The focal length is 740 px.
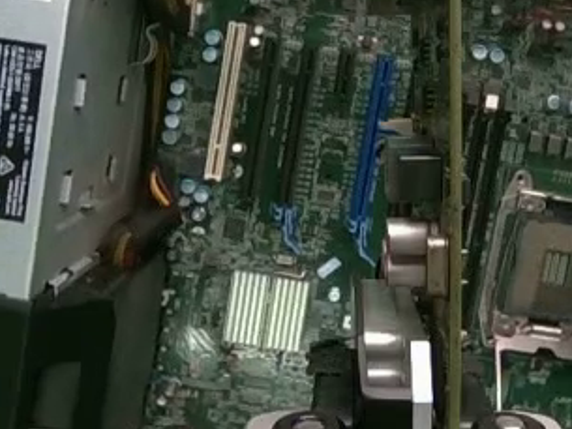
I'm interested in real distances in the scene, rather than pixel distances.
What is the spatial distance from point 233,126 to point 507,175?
0.506 ft

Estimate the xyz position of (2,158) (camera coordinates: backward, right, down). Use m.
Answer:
(-0.270, -0.100, -0.021)

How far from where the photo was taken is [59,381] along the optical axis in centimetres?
30.0

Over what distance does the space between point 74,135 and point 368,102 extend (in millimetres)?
165

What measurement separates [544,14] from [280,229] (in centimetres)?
18.7

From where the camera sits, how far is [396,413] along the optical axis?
117mm

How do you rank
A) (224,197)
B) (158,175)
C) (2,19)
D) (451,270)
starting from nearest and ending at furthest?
(451,270) → (2,19) → (158,175) → (224,197)

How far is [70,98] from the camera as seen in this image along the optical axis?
281 mm

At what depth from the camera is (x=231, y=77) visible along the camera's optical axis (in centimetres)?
39.0

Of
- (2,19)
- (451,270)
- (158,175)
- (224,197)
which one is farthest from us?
(224,197)

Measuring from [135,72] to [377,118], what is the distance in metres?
0.13

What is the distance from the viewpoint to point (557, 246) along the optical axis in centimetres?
40.7

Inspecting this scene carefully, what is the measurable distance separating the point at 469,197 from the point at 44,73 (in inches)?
9.34

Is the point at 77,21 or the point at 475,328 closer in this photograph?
the point at 77,21

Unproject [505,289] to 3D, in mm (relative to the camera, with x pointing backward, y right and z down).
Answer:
(-413, 124, 42)

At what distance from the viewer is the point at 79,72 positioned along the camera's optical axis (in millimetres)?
285

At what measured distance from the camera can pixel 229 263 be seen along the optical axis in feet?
1.38

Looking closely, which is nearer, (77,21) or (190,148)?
(77,21)

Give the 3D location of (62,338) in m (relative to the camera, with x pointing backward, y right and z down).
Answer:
(-0.294, -0.084, 0.046)

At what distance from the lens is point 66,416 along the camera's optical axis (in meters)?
0.31

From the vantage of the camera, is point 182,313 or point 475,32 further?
point 182,313

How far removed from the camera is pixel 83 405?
0.31 meters

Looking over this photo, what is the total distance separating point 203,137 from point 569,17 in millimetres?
211
